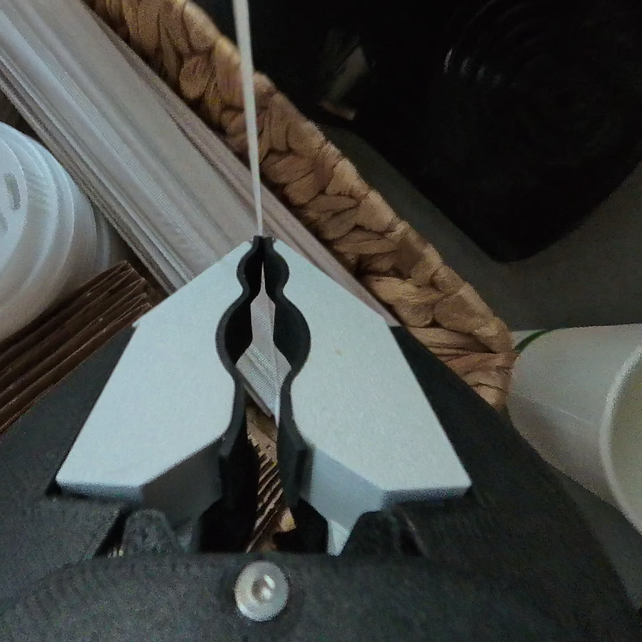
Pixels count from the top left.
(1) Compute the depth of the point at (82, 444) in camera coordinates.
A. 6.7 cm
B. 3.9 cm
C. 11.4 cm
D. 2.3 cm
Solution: A. 6.7 cm
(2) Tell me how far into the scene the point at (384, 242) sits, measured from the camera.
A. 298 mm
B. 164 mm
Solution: B. 164 mm
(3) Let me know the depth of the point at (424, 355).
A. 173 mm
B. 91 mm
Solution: B. 91 mm
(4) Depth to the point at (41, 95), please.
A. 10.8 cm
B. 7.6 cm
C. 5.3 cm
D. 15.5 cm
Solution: D. 15.5 cm
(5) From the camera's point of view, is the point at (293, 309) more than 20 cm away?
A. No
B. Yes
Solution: A. No
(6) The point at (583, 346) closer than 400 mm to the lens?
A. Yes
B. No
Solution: A. Yes
